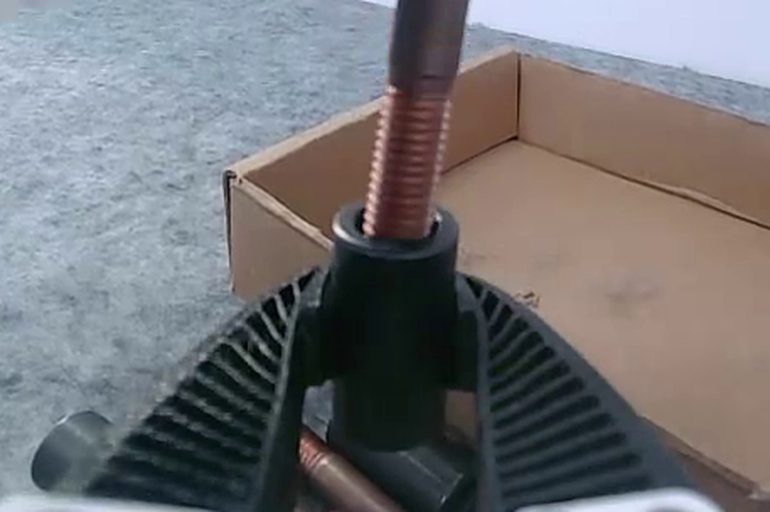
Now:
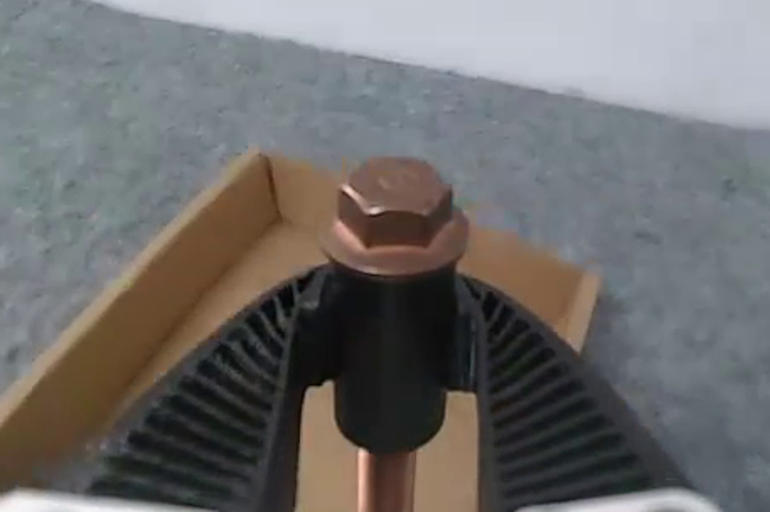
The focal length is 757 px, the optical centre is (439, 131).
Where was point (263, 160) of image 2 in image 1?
[516, 57]
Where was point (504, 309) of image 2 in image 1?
on the gripper
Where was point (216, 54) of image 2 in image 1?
hidden
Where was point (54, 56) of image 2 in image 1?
[304, 19]
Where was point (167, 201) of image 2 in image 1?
hidden
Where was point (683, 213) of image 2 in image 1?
out of view
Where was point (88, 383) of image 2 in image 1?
[340, 194]
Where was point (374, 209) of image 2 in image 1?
moved
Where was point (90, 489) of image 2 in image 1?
on the gripper
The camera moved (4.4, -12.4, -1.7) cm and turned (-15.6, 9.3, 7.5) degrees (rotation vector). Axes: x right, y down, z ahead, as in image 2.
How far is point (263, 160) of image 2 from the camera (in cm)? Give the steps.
Match in image 1: (516, 57)
Lens distortion: small
Without the rotation = (516, 57) rotated by (15.6, -9.3, -7.5) degrees = (368, -164)
Disparity in y = -164 - 160 = -324 px
Pixels from centre = -164 - 131 = -295 px
Depth = (focal length · move down - pixels from centre · move ahead) / disparity = (757 · (-12.4) - (-295) · (-1.7)) / (-324) = (-9386.8 - 501.5) / (-324) = -9888.3 / (-324) = 30.5 cm
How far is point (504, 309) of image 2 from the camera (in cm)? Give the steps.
Match in image 1: it moves with the camera, so can't triangulate
Estimated depth ≈ 11.1 cm
